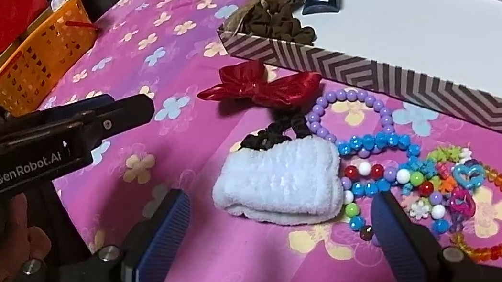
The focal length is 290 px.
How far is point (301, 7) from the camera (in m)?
0.363
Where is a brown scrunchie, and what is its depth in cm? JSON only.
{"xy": [273, 19], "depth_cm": 31.7}
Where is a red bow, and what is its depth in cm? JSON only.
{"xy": [242, 80], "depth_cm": 27.0}
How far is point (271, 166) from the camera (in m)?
0.179
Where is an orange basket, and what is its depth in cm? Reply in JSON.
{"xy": [56, 45], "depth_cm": 45.8}
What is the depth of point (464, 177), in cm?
16.1
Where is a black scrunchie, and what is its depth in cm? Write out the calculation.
Position in the image: (271, 135)
Edges: (241, 143), (306, 122)
Size in the image = √((306 - 241)² + (143 - 122)²) = 68 px
True size ≈ 5.5 cm
Depth = focal length × true size / size in the image = 290 × 5.5 / 68 = 23.5 cm
